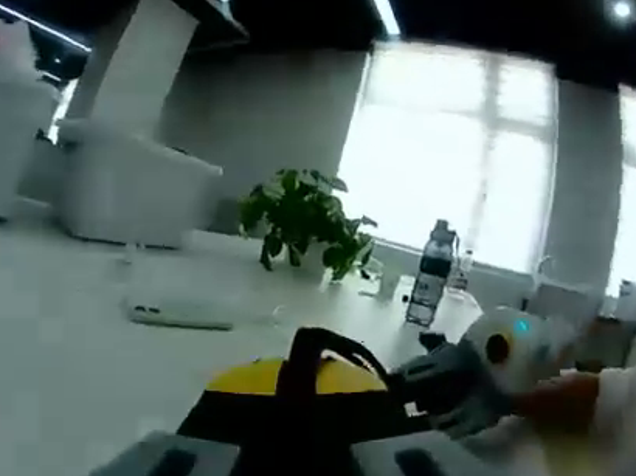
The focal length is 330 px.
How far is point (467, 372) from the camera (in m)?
0.22
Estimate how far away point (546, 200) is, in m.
2.00
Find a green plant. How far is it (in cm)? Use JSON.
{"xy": [298, 208], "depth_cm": 96.3}
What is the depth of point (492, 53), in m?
2.36
